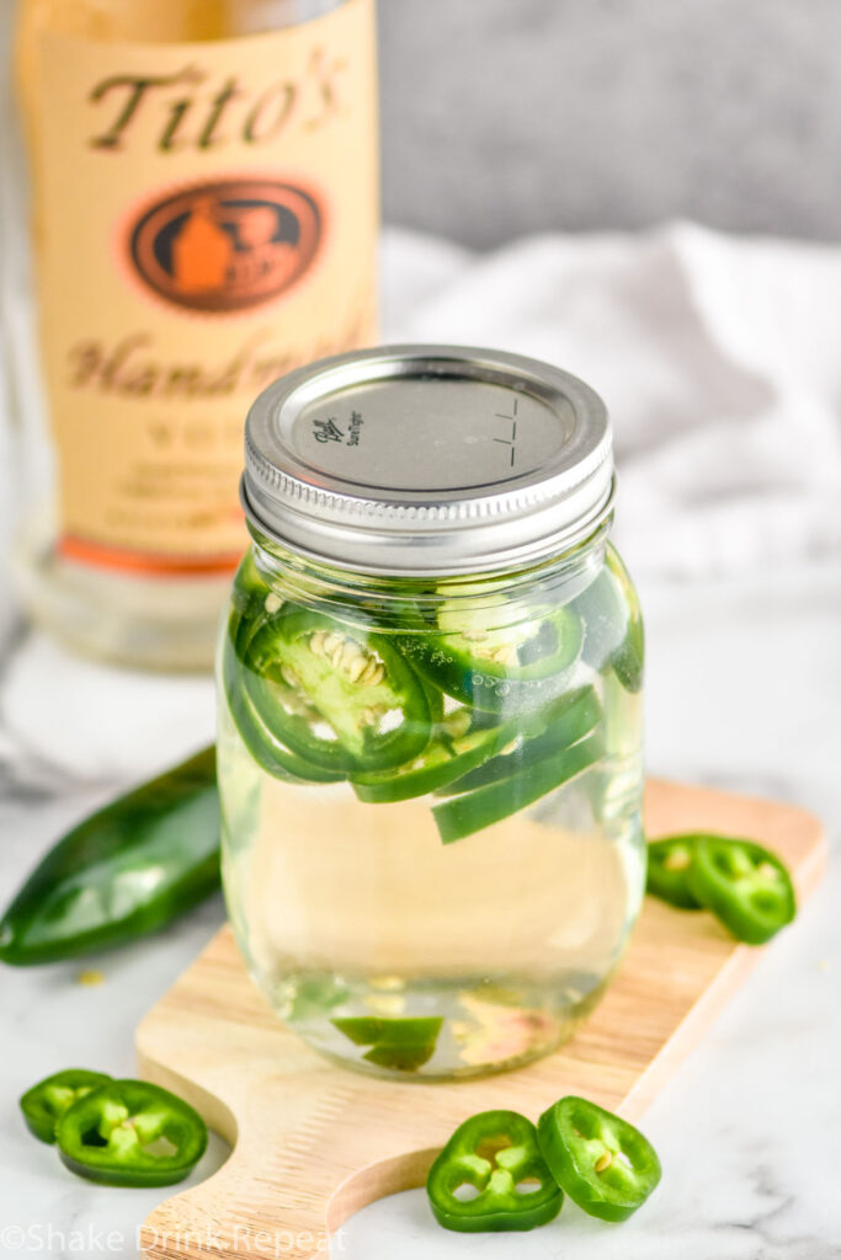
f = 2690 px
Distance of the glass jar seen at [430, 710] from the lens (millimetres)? 514
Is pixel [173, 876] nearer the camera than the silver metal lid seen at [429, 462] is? no
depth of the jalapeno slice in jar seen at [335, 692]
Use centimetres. 51.7
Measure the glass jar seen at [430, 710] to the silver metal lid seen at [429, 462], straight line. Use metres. 0.048
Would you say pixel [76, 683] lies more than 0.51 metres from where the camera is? yes
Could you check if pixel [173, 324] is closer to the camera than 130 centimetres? yes
